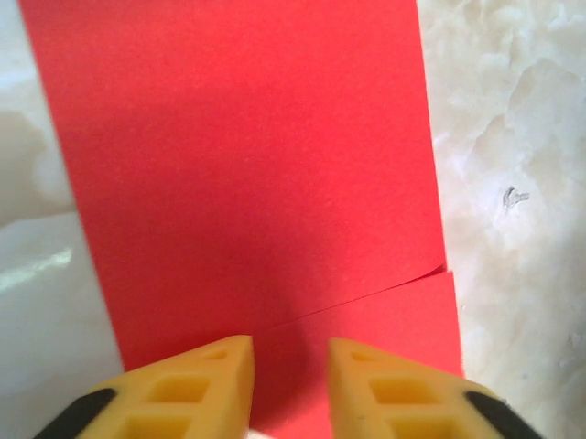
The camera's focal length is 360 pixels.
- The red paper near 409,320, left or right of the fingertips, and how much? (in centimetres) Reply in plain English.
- The lateral shift required before the jaws line up with the red paper near 409,320 is 3.9cm to the right.
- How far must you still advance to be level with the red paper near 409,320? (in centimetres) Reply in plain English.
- The remaining forward travel before the fingers are even with the red paper near 409,320 is 2.2cm.
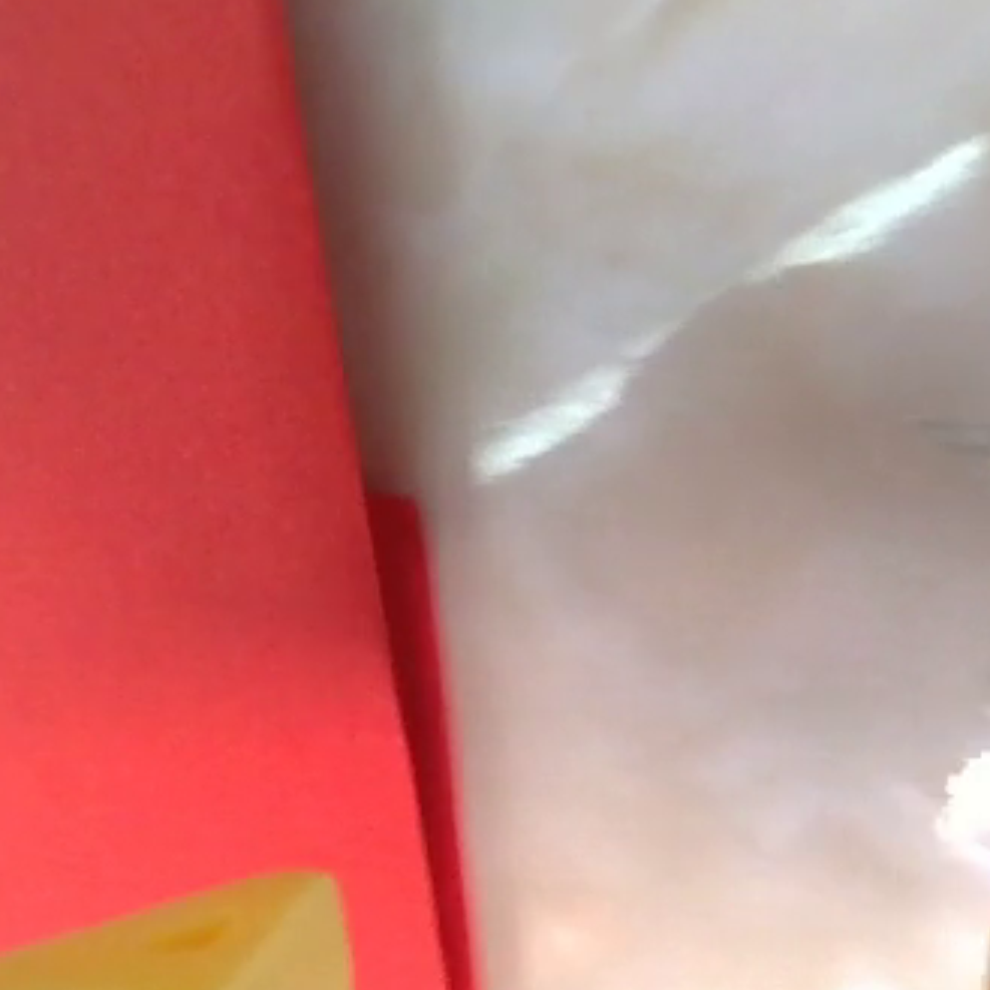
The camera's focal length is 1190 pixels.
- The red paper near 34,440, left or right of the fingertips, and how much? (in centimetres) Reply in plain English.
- The lateral shift required before the jaws line up with the red paper near 34,440 is 6.4cm to the left.
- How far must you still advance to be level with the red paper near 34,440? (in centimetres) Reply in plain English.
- The remaining forward travel before the fingers are even with the red paper near 34,440 is 4.0cm.
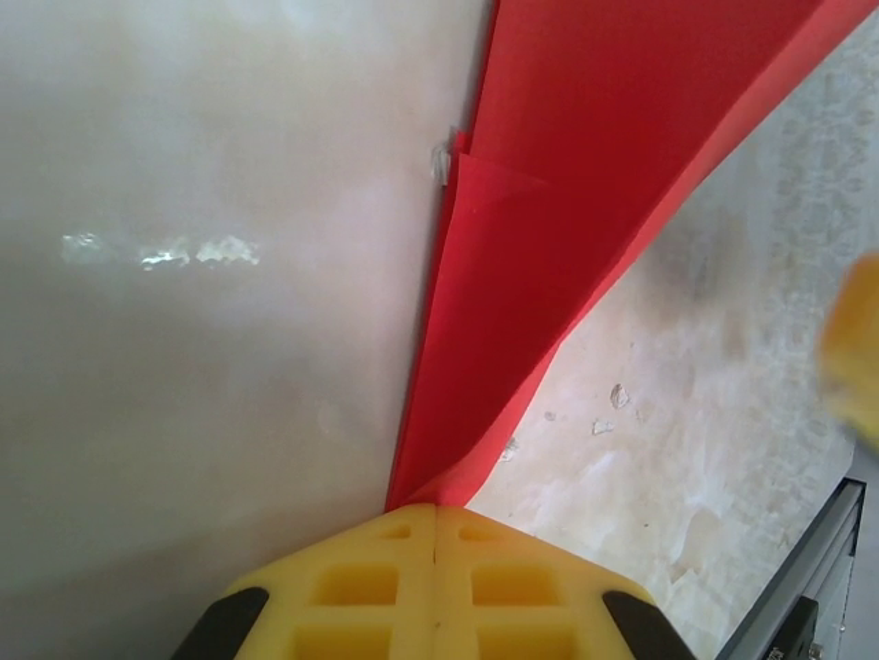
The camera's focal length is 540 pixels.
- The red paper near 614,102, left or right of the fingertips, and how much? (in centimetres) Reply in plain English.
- The lateral shift required before the jaws line up with the red paper is 2.7cm to the right.
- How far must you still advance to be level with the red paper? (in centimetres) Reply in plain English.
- The remaining forward travel before the fingers are even with the red paper is 2.1cm.
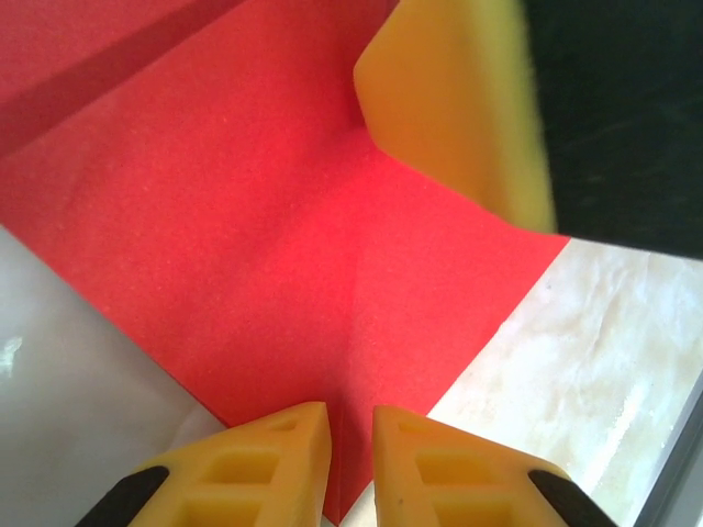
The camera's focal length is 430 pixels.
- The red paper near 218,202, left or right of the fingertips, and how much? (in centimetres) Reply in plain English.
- The lateral shift required before the jaws line up with the red paper near 218,202 is 2.5cm to the left.
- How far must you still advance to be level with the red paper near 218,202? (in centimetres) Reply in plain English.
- The remaining forward travel before the fingers are even with the red paper near 218,202 is 1.1cm.
